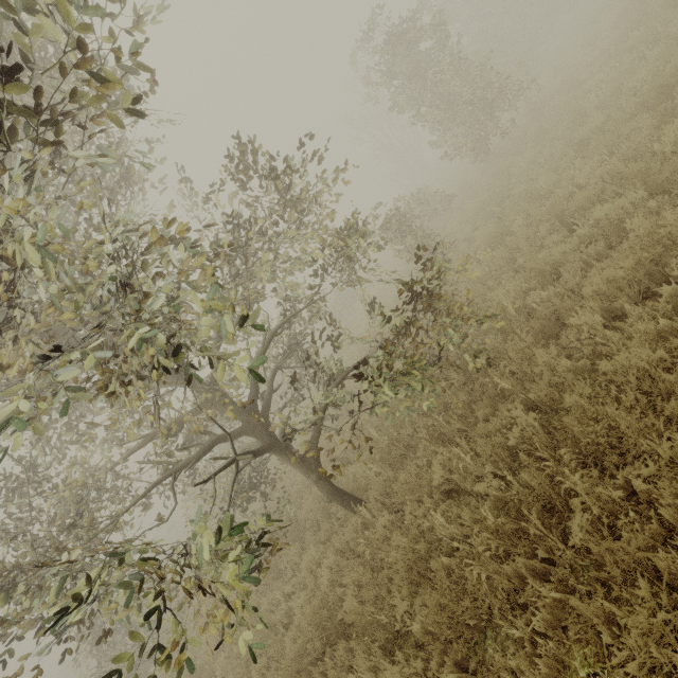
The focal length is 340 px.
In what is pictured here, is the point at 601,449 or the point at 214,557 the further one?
the point at 601,449

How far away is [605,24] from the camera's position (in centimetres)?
1241

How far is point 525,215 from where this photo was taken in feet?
27.2

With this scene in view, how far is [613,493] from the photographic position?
311cm

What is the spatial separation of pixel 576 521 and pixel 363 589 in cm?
337

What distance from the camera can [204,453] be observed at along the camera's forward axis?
5.17 m

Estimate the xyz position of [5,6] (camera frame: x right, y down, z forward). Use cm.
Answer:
(-197, -196, 200)

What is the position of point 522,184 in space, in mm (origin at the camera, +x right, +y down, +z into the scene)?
(5180, -4344, 9555)

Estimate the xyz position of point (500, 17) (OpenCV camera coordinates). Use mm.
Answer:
(8705, -17324, 18266)

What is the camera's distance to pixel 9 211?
5.35 feet

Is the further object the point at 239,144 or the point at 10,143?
the point at 239,144

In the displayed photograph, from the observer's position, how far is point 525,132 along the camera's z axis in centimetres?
1277

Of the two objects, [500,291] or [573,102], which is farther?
[573,102]

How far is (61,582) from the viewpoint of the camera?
248cm

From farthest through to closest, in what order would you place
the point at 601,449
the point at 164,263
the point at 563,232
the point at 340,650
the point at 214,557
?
1. the point at 563,232
2. the point at 340,650
3. the point at 601,449
4. the point at 164,263
5. the point at 214,557

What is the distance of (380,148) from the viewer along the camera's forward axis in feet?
104

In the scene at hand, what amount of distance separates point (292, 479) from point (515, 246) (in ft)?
30.6

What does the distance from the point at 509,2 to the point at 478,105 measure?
13313 millimetres

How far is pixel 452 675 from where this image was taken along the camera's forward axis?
335cm

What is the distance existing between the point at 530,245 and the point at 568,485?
6162mm

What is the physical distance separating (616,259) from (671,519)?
3.88 meters

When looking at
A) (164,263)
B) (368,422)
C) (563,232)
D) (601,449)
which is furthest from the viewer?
(368,422)

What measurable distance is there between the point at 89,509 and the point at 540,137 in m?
15.5
